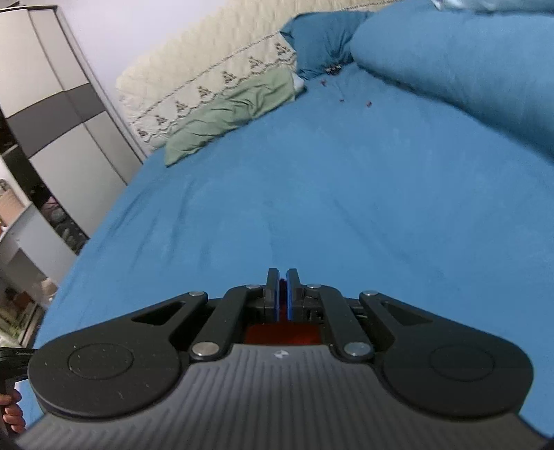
What's the range from the camera to point (315, 201)? Round it. Answer: 14 in
Checking: how far is point (477, 217) from my camera right now? Round it. Answer: 8 in
I'd like to know the distance between point (103, 72) and point (315, 201). Round it. Answer: 60 in
How far is point (126, 97) from where the picture was taken? Round it. Answer: 41 in
Tell me the distance between the camera and point (103, 72). Round it. Answer: 40 in
Which of these is closer to the viewer: point (226, 131) or point (358, 164)? Answer: Point (358, 164)
